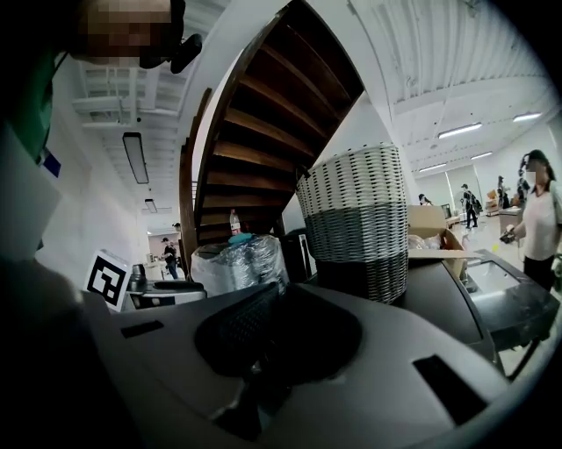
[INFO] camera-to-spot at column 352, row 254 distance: 0.33 m.
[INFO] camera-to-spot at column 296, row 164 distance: 1.73 m.
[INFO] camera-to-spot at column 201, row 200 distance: 1.21 m.
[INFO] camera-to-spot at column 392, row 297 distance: 0.28 m.
